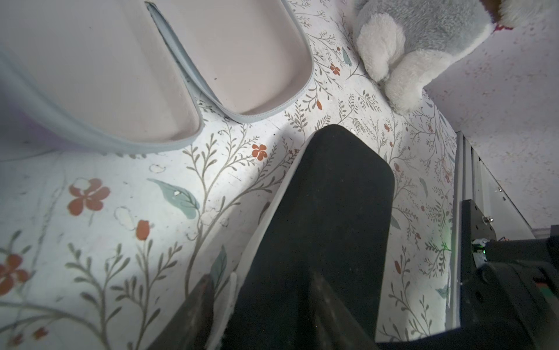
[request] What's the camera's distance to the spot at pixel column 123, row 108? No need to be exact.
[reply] The camera is separated from the spot at pixel column 123, row 108 by 0.11 metres.
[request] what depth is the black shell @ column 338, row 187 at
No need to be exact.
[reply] The camera is separated from the black shell @ column 338, row 187 by 0.14 metres.
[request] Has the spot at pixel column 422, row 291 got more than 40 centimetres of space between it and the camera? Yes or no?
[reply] no
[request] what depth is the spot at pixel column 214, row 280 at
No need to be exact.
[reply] Relative to the camera, the spot at pixel column 214, row 280 sits at a depth of 0.11 metres.
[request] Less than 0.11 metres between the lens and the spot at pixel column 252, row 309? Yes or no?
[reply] yes
